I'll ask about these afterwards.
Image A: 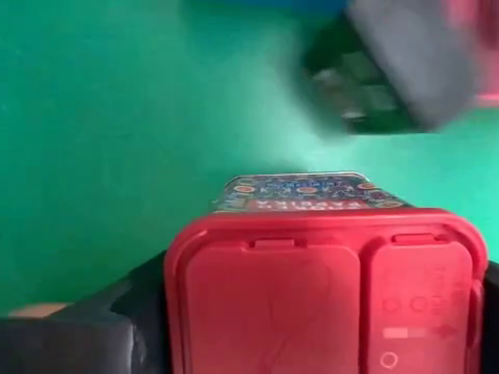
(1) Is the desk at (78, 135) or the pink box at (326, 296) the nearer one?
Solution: The pink box
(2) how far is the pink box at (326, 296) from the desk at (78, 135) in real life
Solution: Around 17 cm
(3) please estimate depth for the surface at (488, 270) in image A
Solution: Around 7 cm
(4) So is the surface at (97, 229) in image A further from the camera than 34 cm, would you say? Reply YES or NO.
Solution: NO
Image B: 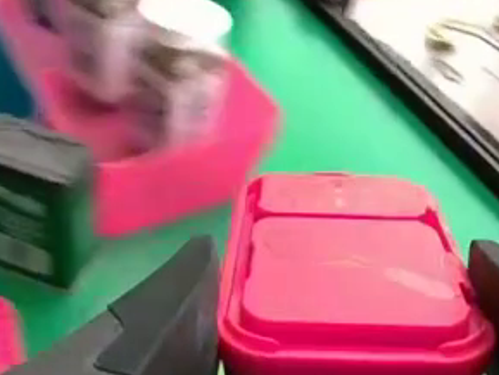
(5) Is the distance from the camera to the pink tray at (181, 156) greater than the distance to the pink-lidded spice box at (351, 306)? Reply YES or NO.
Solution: YES
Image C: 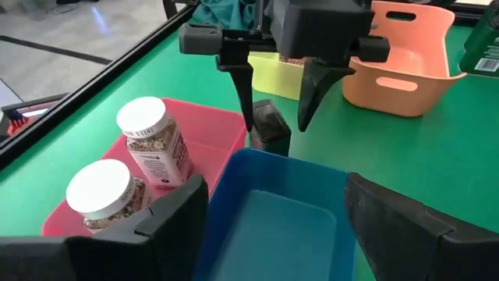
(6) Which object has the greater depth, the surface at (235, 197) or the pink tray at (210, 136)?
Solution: The pink tray at (210, 136)
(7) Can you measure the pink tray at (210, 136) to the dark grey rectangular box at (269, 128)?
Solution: Around 10 cm
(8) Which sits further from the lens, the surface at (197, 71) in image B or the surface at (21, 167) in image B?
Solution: The surface at (197, 71) in image B
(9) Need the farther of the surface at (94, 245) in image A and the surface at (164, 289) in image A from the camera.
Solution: The surface at (94, 245) in image A
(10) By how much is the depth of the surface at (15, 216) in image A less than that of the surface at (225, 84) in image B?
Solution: 17 cm
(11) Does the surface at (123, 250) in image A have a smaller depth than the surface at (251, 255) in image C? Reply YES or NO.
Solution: YES
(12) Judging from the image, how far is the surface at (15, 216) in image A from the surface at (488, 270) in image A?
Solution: Around 22 cm
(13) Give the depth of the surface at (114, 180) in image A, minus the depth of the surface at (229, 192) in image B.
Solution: -17 cm
